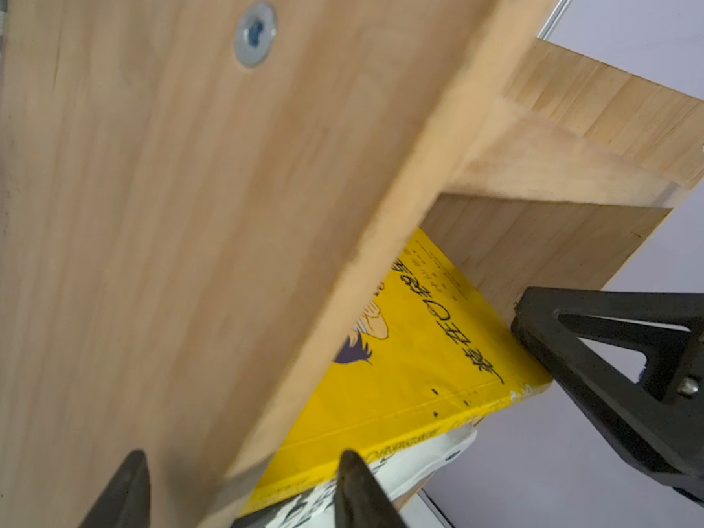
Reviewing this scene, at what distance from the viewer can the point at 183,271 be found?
0.284ft

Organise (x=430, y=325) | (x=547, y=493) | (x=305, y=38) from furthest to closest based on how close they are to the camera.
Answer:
(x=547, y=493) → (x=430, y=325) → (x=305, y=38)

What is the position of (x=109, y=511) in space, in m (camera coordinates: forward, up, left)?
(0.070, -0.040, 0.041)

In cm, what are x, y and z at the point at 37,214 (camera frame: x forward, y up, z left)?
(14.1, 1.7, 11.7)

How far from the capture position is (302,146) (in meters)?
0.07

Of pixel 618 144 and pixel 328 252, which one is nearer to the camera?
pixel 328 252

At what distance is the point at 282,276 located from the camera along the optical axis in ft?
0.23

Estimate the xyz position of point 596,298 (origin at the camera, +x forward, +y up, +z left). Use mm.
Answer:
(235, -13, -107)

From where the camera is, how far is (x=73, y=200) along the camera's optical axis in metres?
0.12

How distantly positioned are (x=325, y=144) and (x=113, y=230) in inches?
2.90

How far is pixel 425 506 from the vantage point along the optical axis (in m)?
0.62

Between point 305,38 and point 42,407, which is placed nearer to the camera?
point 305,38

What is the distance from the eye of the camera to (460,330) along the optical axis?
0.24m

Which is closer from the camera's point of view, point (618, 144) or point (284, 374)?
point (284, 374)

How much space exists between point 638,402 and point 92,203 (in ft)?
0.71

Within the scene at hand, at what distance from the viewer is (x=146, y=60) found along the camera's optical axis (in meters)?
0.09

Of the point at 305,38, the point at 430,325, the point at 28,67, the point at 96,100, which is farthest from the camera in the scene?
the point at 430,325

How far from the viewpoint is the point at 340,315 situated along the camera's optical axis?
2.78 inches

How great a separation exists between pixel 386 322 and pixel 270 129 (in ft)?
0.48

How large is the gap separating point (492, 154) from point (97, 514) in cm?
8.7

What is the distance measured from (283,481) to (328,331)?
0.213ft

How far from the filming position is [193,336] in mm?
85

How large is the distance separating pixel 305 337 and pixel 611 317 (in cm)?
20.3
